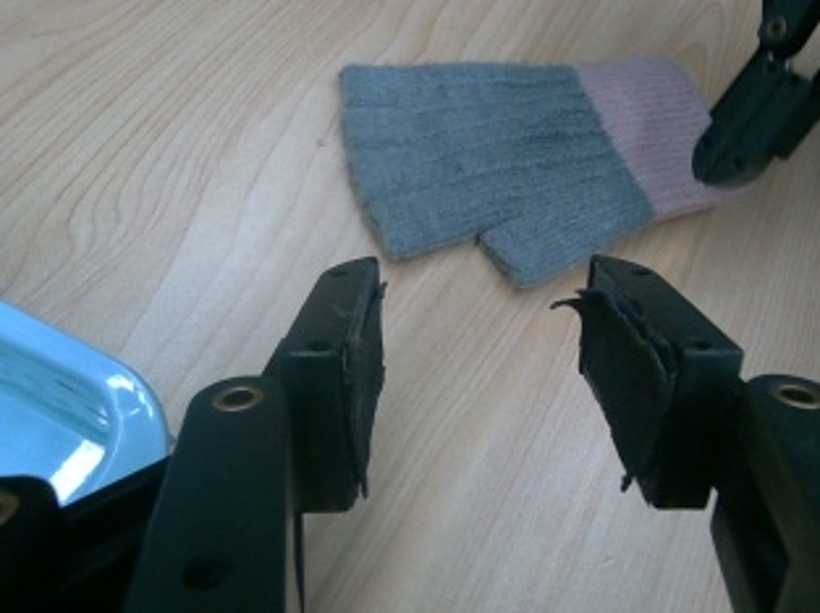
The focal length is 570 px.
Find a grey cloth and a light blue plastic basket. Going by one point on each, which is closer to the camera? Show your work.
Grey cloth: pixel (485, 158), depth ≈ 22.7 cm
Light blue plastic basket: pixel (14, 402), depth ≈ 16.3 cm
Comparison: 16.3 < 22.7
Closer to the camera: light blue plastic basket
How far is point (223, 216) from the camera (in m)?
0.202
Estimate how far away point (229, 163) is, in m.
0.211
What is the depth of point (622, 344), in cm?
9.2
